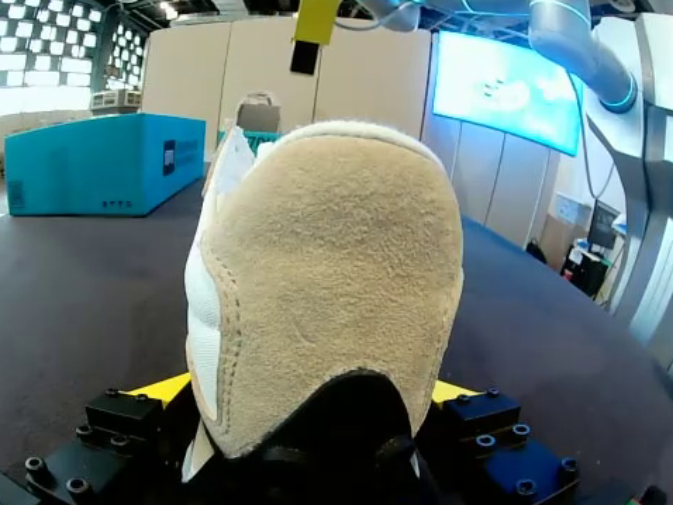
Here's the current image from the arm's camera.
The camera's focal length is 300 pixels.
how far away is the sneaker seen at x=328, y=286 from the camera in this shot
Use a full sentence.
The sneaker seen at x=328, y=286 sits 6 cm from the camera.
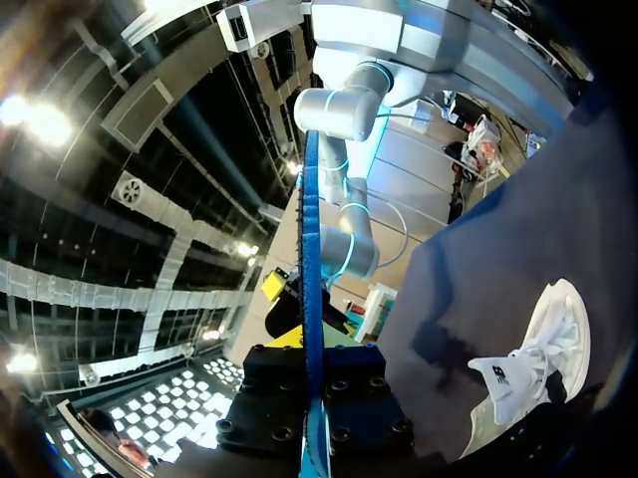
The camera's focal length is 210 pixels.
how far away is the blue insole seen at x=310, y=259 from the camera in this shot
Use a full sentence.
The blue insole seen at x=310, y=259 sits 8 cm from the camera.
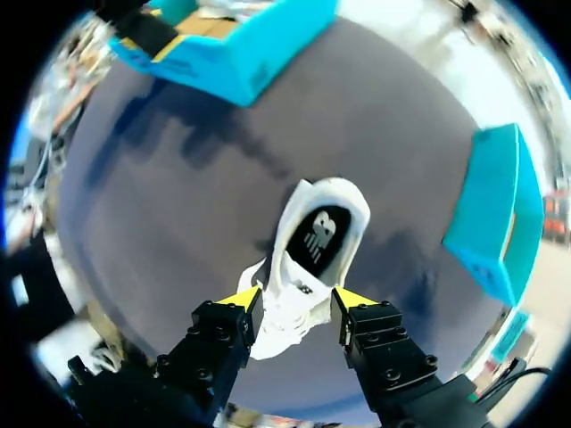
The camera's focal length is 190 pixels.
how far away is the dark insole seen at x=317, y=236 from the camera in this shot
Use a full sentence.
The dark insole seen at x=317, y=236 sits 23 cm from the camera.
